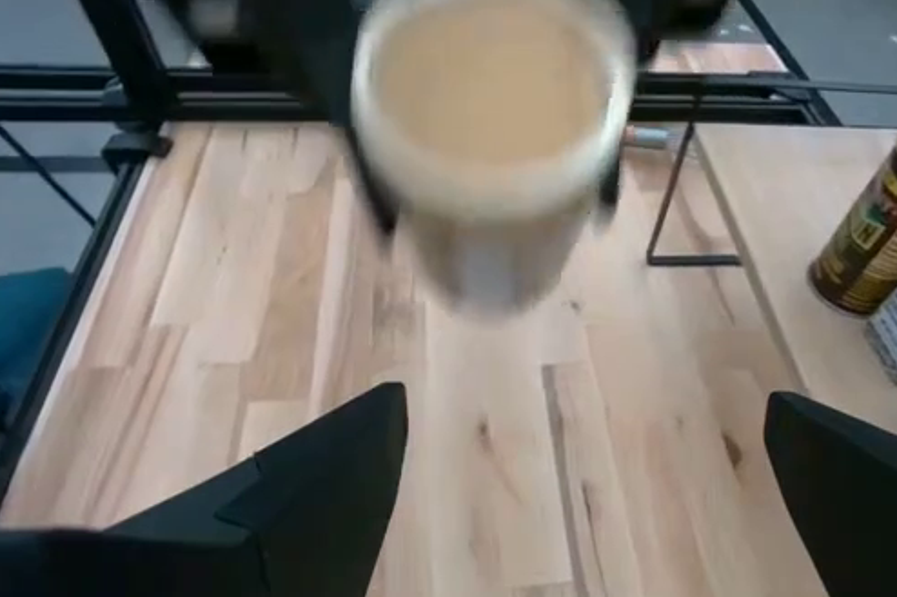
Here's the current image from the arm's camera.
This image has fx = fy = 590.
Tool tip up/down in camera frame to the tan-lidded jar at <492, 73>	up
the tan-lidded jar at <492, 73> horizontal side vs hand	left
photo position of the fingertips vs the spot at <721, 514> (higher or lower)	higher
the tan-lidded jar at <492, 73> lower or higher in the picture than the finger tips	higher
